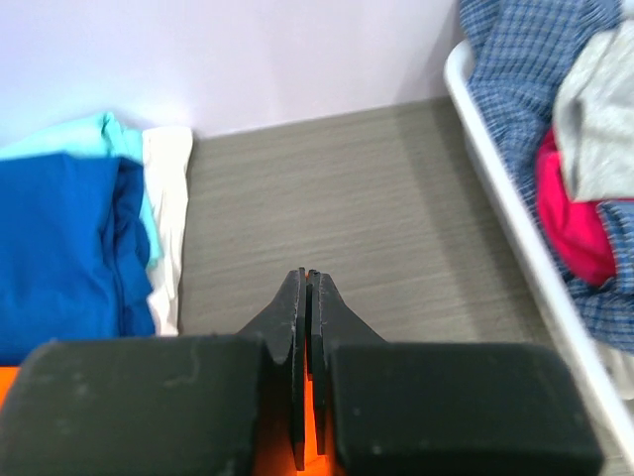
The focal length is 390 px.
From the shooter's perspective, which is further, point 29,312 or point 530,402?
point 29,312

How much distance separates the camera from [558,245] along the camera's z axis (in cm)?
26.3

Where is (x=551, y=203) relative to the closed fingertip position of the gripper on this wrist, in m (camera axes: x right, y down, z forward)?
(0.160, -0.041, 0.110)

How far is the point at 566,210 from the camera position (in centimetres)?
25.5

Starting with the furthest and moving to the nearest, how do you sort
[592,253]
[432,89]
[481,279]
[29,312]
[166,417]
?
[432,89] → [481,279] → [29,312] → [592,253] → [166,417]

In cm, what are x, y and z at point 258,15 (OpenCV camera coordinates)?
(-4.8, -17.5, 30.4)

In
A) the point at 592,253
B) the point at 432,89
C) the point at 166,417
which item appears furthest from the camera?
the point at 432,89

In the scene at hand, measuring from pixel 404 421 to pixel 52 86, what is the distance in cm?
41.8

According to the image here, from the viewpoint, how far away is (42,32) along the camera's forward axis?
0.956ft

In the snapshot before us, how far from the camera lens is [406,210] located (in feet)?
1.252

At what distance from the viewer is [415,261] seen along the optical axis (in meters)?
0.363

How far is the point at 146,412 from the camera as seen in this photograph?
0.031 m

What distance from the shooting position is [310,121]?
428 mm

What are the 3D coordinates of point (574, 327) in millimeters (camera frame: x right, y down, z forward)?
(154, 54, 232)

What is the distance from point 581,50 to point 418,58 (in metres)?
0.133

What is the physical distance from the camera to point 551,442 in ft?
0.096

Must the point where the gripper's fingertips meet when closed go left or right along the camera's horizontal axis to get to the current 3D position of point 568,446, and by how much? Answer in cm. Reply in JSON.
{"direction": "right", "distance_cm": 2.2}

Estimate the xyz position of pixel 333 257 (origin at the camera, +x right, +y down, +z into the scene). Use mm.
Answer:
(14, 19, 372)

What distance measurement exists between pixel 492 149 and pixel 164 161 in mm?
302

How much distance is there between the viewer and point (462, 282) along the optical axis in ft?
1.155

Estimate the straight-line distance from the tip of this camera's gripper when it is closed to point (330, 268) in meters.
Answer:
0.219

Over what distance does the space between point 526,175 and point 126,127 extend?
359mm

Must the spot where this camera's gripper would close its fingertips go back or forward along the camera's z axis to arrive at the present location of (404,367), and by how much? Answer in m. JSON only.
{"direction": "back", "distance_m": 0.116}

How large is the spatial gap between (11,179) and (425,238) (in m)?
0.364

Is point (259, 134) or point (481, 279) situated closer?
point (481, 279)

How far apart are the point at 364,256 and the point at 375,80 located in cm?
17.7

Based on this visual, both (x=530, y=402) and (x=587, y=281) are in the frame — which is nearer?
(x=530, y=402)
